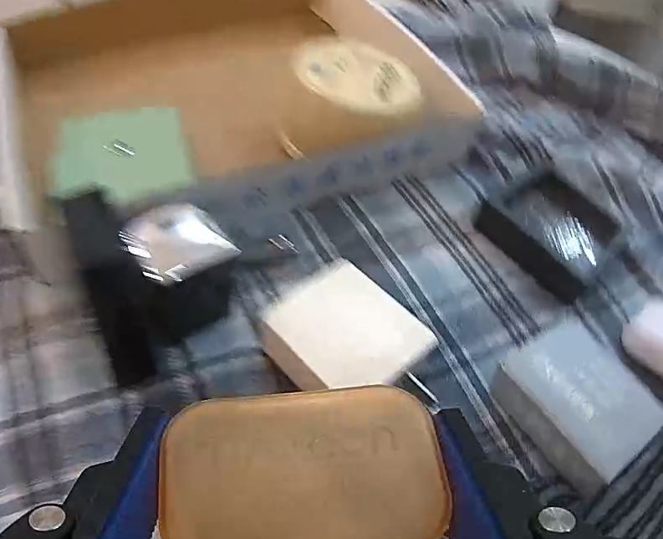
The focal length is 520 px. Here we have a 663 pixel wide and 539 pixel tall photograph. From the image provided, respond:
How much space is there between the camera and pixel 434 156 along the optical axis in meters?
0.269

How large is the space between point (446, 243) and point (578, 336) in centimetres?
7.9

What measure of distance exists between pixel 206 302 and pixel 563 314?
162mm

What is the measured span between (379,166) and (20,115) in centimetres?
21.0

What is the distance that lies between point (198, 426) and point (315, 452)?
0.027 metres

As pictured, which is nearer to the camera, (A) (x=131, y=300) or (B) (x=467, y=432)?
(B) (x=467, y=432)

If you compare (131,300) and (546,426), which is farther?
(546,426)

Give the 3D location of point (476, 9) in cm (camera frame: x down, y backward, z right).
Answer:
(-24.2, -42.4, 13.9)

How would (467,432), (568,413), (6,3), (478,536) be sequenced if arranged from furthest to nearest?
(6,3) > (568,413) > (467,432) > (478,536)

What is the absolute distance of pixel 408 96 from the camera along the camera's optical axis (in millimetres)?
238

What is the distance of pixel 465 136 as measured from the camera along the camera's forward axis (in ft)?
0.880

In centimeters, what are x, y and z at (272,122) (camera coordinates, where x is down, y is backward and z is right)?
(-8.2, -27.6, -3.2)

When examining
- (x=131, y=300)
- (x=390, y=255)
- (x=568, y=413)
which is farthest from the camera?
(x=390, y=255)

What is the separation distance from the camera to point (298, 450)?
0.107 m

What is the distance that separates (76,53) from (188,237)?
0.679ft

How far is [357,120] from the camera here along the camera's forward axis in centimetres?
22.7

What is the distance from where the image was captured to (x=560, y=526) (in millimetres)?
71

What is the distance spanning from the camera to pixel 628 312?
0.233m

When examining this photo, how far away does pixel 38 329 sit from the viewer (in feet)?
0.599

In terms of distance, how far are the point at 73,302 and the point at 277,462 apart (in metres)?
0.133

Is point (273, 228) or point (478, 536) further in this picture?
point (273, 228)

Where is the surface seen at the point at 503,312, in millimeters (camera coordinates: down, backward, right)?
(19, -222, 78)

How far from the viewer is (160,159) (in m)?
0.238
